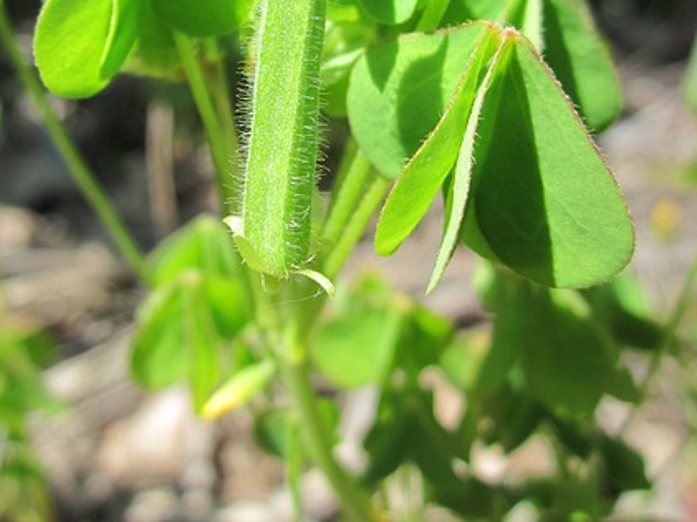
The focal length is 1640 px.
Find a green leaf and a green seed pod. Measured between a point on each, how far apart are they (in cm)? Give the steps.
Green leaf: pixel (514, 174), depth ≈ 6.5 cm
Green seed pod: pixel (290, 57), depth ≈ 5.9 cm
Offset in the image plane ≈ 1.0 cm
Depth offset = 6.5 − 5.9 = 0.6 cm
Distance = √(offset in the image plane² + depth offset²) = √(1.0² + 0.6²) = 1.2 cm
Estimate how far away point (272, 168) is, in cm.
5.8
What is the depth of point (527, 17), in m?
0.070
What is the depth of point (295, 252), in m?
0.058
